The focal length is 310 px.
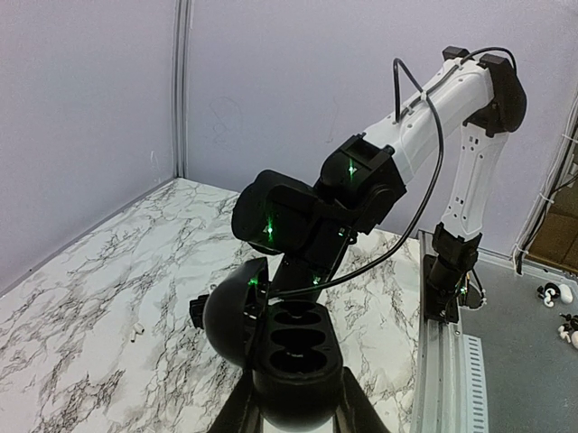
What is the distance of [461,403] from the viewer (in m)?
0.343

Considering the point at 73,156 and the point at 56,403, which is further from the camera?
the point at 73,156

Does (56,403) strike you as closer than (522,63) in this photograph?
Yes

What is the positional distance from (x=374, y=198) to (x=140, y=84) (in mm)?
682

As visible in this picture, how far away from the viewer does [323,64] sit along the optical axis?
0.649m

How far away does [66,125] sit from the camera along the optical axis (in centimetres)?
49.0

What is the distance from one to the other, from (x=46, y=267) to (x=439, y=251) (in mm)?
765

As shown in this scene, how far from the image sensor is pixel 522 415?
31.3cm

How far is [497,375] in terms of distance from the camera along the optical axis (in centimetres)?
38.2

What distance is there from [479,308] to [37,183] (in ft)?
3.024

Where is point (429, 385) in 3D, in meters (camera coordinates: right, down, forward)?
(0.198, 0.239, 0.373)

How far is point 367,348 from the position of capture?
16.78 inches

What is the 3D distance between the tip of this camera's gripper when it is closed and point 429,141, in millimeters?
289

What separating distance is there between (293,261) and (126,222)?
50.9 centimetres

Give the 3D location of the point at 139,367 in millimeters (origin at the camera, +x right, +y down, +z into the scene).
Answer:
(-213, 199, 349)

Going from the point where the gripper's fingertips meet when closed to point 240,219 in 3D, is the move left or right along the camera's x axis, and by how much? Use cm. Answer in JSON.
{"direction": "left", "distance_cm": 5.3}

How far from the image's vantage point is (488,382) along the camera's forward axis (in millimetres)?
372

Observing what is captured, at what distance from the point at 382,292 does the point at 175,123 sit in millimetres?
730

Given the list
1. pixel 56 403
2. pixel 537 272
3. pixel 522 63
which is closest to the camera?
pixel 56 403

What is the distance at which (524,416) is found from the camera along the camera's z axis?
1.020ft

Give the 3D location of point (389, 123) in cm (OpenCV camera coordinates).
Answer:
(10.3, -10.8, 30.8)

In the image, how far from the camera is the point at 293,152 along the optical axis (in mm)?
780

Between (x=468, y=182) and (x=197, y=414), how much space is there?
0.501m

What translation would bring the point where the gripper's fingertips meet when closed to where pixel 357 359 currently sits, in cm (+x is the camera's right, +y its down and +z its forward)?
(9.0, 14.7, 31.5)

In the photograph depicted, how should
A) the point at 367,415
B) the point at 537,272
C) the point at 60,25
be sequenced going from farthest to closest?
the point at 537,272 > the point at 60,25 > the point at 367,415

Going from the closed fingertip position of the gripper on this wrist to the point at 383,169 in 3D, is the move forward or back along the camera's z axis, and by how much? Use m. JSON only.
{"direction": "forward", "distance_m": 0.191}

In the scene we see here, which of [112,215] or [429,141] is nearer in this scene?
[429,141]
